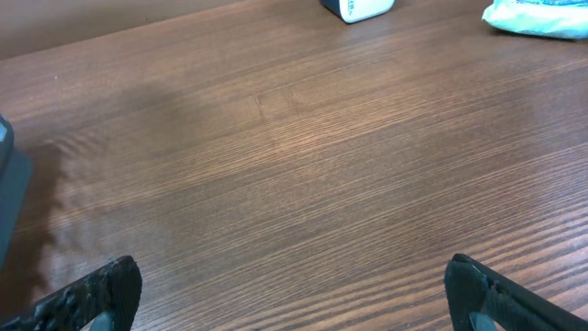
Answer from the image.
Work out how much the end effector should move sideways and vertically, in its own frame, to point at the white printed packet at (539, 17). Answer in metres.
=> Right 0.275 m / up 0.076 m.
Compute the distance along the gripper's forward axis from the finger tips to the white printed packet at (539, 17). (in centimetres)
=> 30.1 cm.
